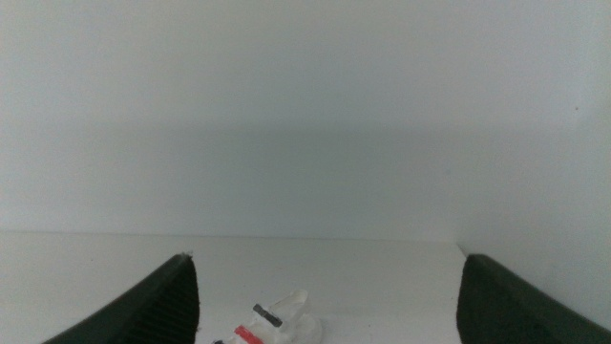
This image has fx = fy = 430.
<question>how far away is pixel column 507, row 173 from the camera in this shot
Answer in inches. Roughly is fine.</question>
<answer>25 in</answer>
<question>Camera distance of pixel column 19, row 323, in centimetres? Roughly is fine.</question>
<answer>45 cm</answer>
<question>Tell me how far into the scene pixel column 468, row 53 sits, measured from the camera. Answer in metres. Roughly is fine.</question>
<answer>0.59 m</answer>
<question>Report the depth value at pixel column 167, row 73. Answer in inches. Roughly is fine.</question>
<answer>24 in</answer>
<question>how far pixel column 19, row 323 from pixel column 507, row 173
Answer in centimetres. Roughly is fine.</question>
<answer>64 cm</answer>
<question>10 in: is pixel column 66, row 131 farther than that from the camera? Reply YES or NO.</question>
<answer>YES</answer>
